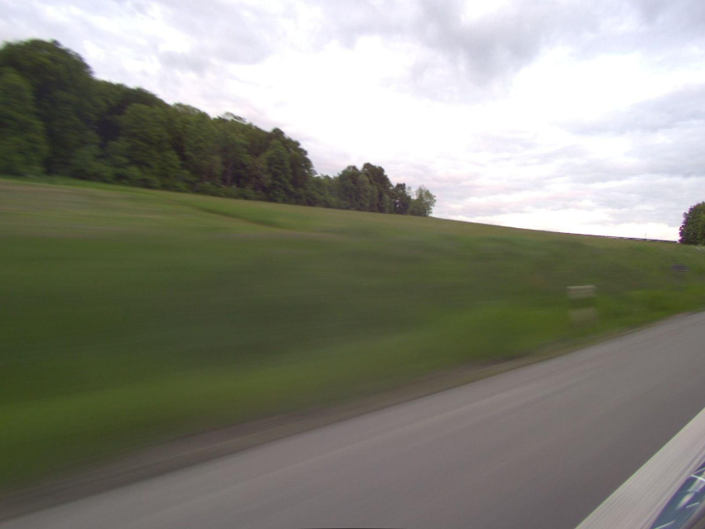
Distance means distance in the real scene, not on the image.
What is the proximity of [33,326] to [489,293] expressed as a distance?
892 centimetres

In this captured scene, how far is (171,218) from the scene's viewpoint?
814 inches

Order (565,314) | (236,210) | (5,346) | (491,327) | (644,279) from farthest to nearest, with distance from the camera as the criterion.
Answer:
(236,210) → (644,279) → (565,314) → (491,327) → (5,346)

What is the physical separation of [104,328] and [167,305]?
110 cm

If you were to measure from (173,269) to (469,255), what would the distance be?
9.09 m

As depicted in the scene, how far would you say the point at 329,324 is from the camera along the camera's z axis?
7.08 meters

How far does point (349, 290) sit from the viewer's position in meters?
8.30

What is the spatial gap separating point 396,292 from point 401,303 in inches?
33.8

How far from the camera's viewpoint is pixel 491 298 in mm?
10123

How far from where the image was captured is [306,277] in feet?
26.9

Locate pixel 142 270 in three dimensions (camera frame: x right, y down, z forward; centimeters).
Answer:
(-319, 9, 667)

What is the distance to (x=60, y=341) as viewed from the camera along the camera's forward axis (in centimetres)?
497

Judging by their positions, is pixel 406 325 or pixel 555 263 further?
pixel 555 263

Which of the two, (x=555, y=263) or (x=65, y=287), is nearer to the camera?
(x=65, y=287)

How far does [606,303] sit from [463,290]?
5.08 m

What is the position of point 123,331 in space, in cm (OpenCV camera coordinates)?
(-285, 80, 545)

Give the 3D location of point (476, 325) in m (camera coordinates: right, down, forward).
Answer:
(2.10, 0.99, 7.40)

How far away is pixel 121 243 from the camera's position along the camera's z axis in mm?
8027

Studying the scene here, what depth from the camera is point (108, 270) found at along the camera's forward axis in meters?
6.37

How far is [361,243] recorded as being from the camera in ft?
36.6

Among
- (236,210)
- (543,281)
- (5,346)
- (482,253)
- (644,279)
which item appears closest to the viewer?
(5,346)

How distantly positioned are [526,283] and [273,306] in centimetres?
774

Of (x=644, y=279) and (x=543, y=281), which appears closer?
(x=543, y=281)
